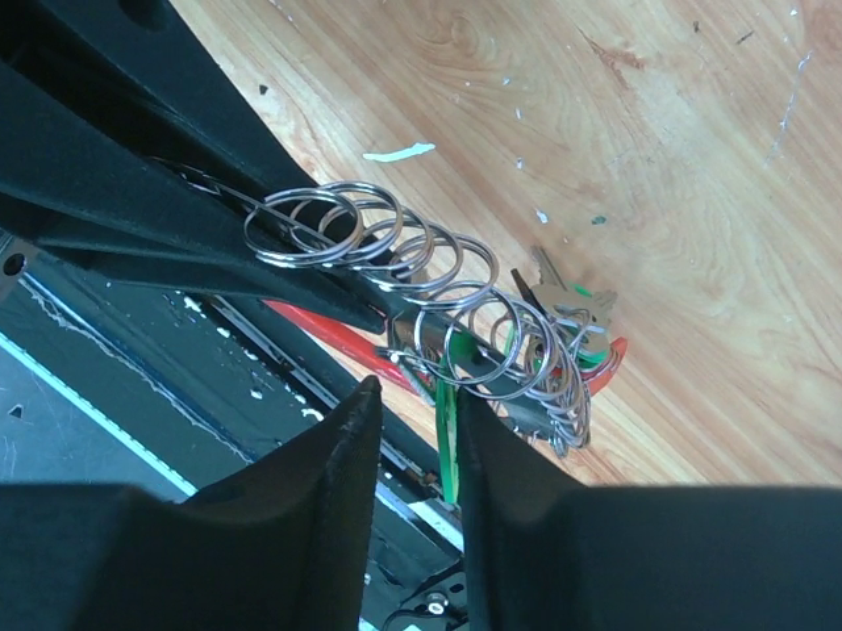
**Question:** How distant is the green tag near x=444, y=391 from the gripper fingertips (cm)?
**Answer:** Approximately 2.0 cm.

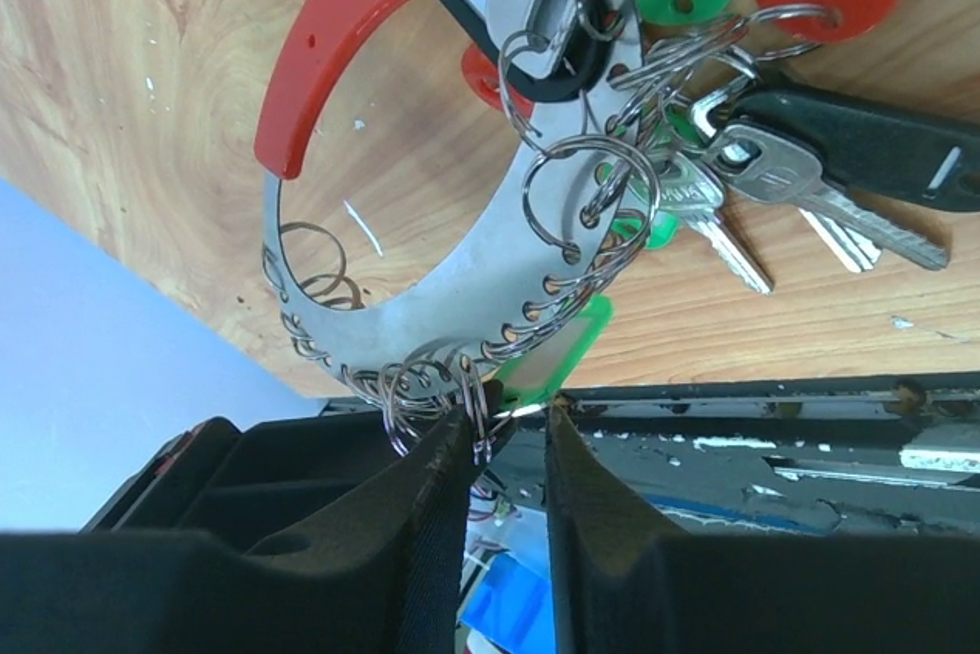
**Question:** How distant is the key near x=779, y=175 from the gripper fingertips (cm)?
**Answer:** Approximately 7.5 cm.

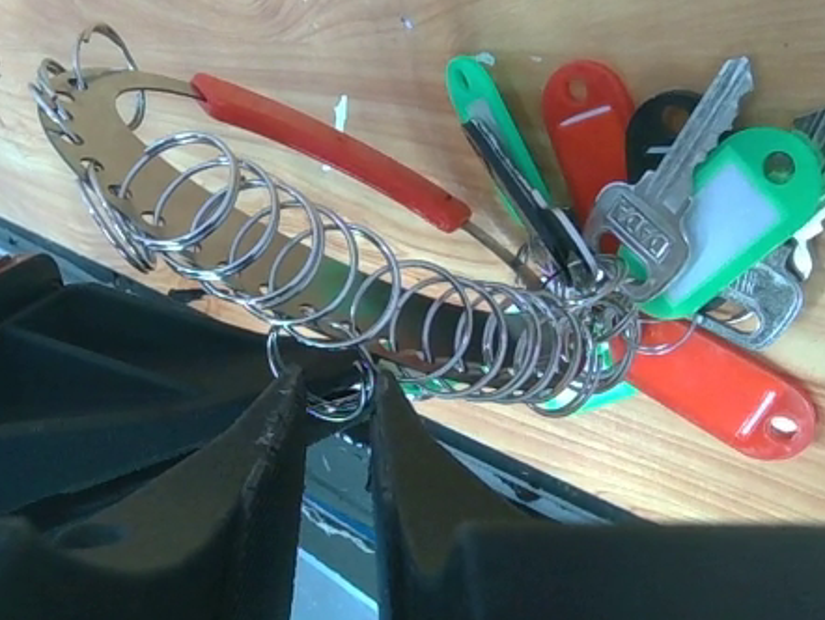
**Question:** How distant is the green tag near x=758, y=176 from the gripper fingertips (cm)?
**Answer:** Approximately 8.8 cm.

